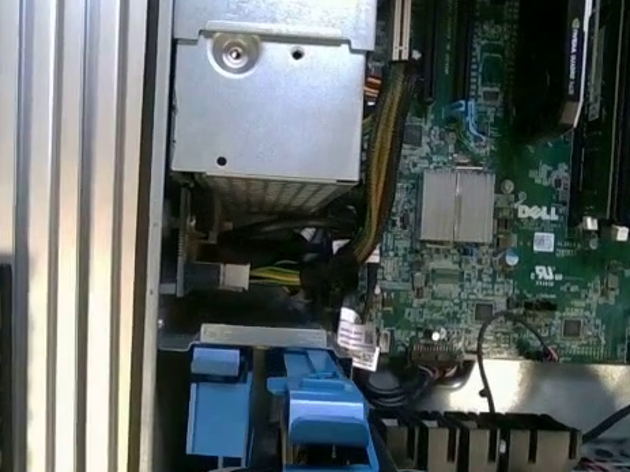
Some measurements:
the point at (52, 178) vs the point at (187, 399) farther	The point at (52, 178).
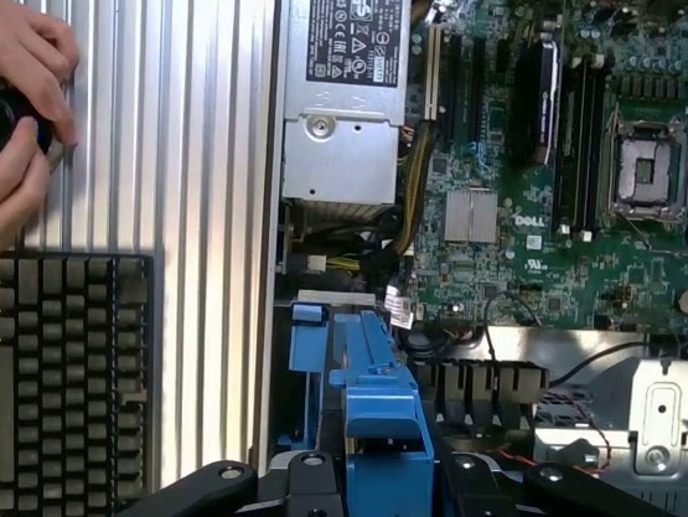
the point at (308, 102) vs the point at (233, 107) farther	The point at (233, 107).
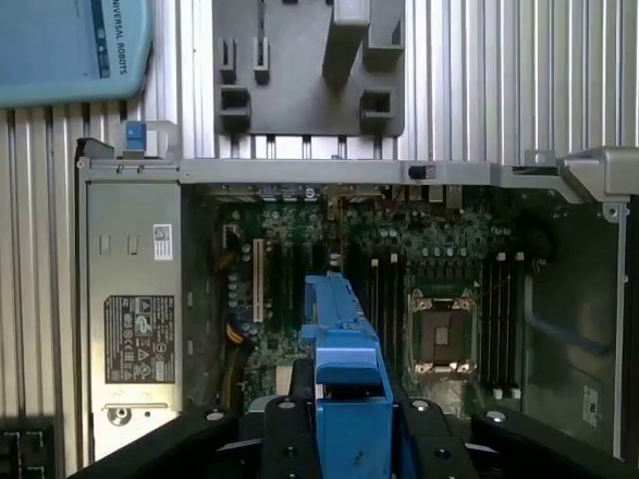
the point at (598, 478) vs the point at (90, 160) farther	The point at (90, 160).
